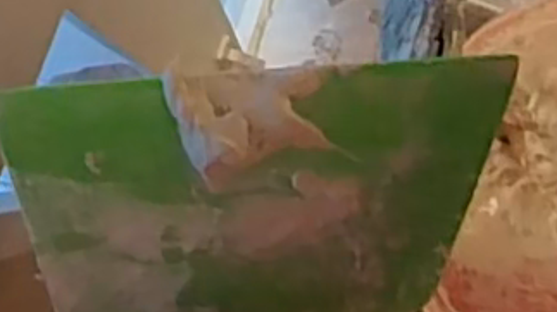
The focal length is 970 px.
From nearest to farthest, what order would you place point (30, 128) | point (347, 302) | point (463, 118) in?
point (30, 128)
point (463, 118)
point (347, 302)

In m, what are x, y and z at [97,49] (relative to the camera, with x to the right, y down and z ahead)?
(-0.155, -0.091, 0.821)

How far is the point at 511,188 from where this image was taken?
1.656 ft

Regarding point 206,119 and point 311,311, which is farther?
point 311,311

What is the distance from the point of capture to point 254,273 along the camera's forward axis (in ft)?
1.155

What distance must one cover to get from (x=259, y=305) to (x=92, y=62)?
0.503 m

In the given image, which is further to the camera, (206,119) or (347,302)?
(347,302)

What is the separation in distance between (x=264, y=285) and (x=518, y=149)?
7.61 inches

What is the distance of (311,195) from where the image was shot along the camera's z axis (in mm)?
341

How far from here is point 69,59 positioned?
79.4 centimetres

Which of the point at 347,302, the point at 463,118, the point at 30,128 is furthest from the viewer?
the point at 347,302

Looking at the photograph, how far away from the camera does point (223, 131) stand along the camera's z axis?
1.013 ft

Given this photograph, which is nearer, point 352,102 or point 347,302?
point 352,102

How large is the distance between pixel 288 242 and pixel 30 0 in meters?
0.263

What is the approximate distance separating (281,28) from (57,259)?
2.309 m

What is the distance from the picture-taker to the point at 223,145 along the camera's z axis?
309 millimetres

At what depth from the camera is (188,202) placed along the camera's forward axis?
330 millimetres

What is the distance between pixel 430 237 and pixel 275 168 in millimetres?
71

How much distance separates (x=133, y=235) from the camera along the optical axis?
0.332 metres

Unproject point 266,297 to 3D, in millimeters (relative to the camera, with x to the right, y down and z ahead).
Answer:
(-5, 52, 360)

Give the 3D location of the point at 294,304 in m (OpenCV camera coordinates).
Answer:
(0.006, 0.055, 0.366)

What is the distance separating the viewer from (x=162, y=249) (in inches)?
13.30

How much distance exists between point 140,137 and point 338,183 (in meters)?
0.074
